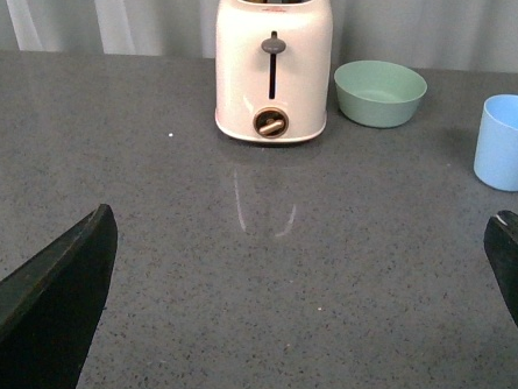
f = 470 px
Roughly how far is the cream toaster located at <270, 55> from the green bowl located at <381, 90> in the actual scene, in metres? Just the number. 0.249
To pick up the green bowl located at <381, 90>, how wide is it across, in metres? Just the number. 0.115
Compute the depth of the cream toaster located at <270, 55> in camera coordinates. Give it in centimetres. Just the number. 47.7
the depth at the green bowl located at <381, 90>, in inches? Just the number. 26.1
